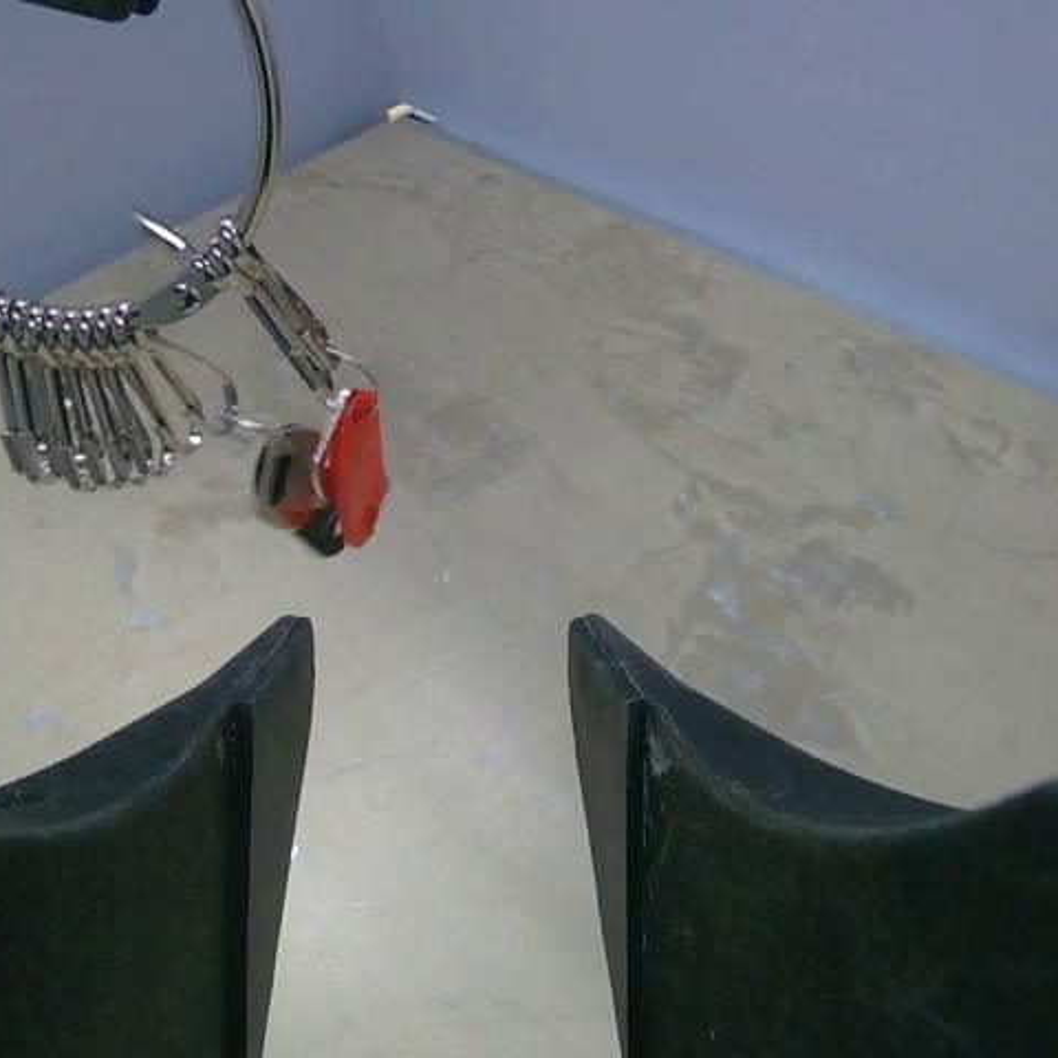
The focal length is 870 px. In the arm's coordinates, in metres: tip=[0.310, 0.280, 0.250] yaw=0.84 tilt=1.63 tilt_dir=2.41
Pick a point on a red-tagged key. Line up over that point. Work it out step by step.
Red-tagged key: pixel (351, 474)
Spot straight below the gripper: (509, 998)
Offset right in the picture ≈ -0.022 m
Offset up in the picture ≈ 0.058 m
Picture right, in the arm's axes = (cos(yaw), sin(yaw)) = (cos(0.84), sin(0.84)) = (0.667, 0.745)
Picture up, in the arm's axes = (-sin(yaw), cos(yaw)) = (-0.745, 0.667)
Move = offset right × picture right + offset up × picture up = -0.022 × (0.667, 0.745) + 0.058 × (-0.745, 0.667) = (-0.058, 0.022) m
Goal = tip + move = (0.310, 0.280) + (-0.058, 0.022) = (0.252, 0.302) m
Distance to move = √((-0.058)² + 0.022²) = 0.062 m
Lined up already (within 0.02 m)? 0.062 ≥ 0.02, so no
